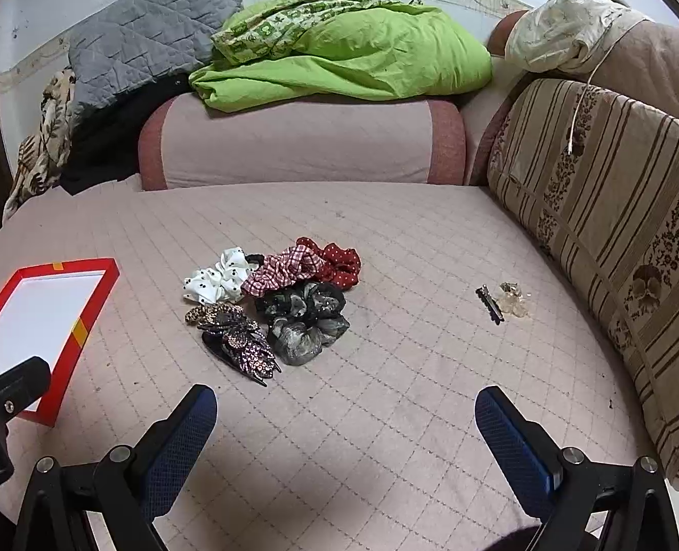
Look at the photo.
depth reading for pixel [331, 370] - 299 mm
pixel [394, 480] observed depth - 213 mm
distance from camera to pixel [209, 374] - 286 mm
